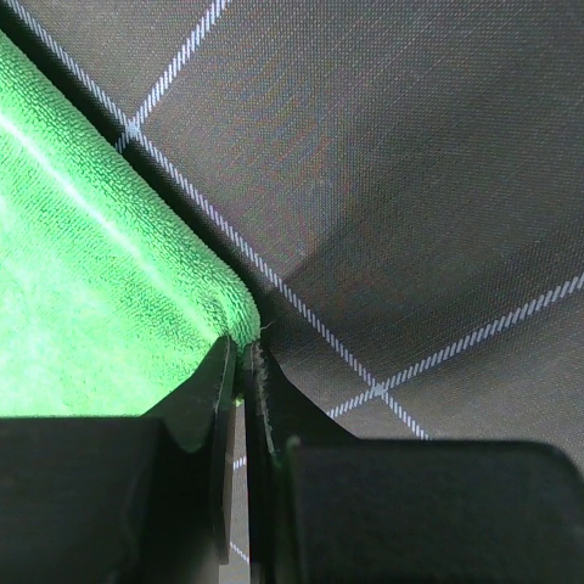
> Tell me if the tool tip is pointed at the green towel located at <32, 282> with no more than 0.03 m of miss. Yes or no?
no
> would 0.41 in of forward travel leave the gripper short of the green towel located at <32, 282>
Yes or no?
yes
